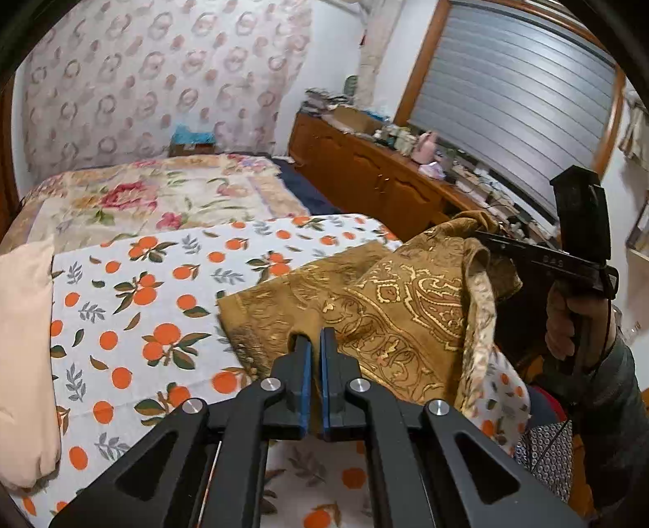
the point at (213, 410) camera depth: 0.07 m
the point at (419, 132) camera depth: 1.65 m
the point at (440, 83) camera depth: 1.38 m
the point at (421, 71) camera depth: 1.42 m
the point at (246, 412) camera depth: 0.06 m
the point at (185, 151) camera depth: 1.43 m
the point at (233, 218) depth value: 0.83 m
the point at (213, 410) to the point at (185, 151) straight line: 1.84 m
